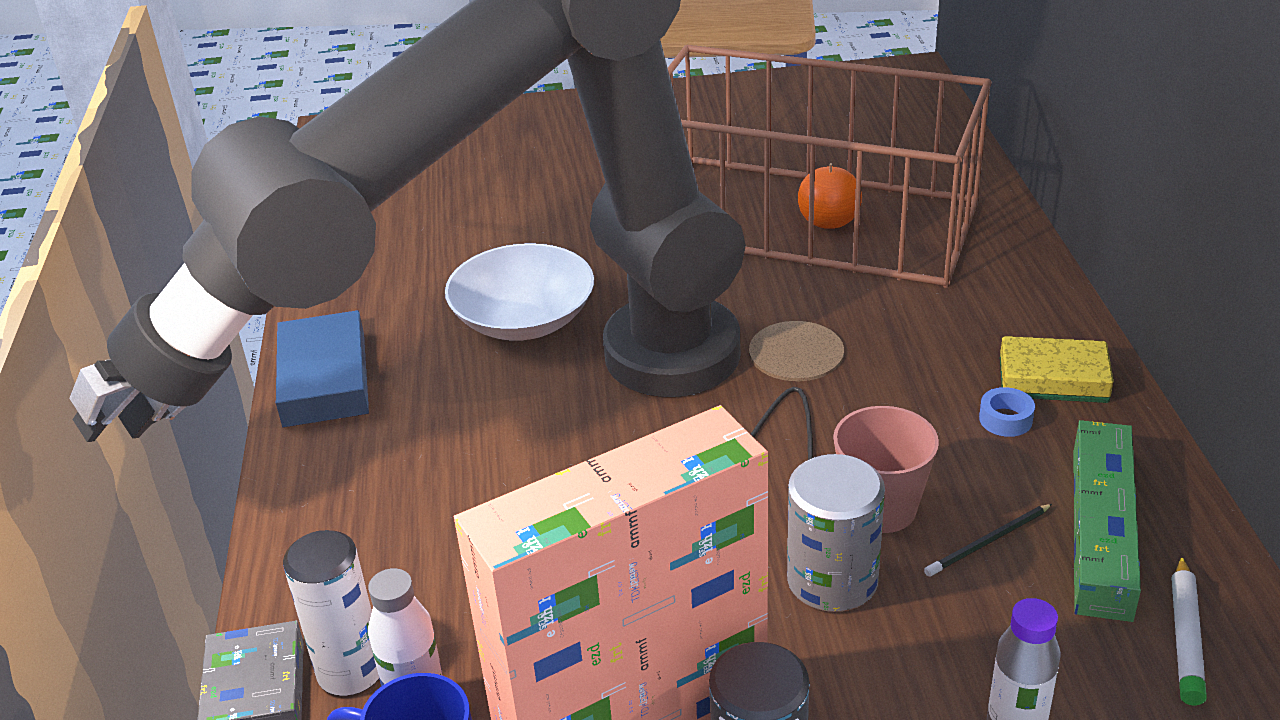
1. Would the bowl at pixel 520,290 be more than 3 metres from the camera in this shot?
Nope.
2. Checking: how far is the can at pixel 834,532 from my camera right now? I need it in m. Reply in plain English.
Estimated at 1.075 metres.
3. Would you say point 1245,190 is behind point 1017,148, depth-wise, from the camera's view?
Nope.
4. Of the cup at pixel 891,450 and point 173,324, which sits deeper in the scene? Reply in plain English.
The cup at pixel 891,450 is the more distant one.
5. how far apart the bowl at pixel 520,290 and the can at pixel 834,532
I need it in m. Reply in plain English.
It comes to 0.552 metres.
6. Quick one: depth of the marker at pixel 1188,636? I need it in m. Reply in plain English.
About 1.072 metres from the camera.
7. Am I right that point 691,402 is closer to the camera than point 547,39, or not?
Nope.
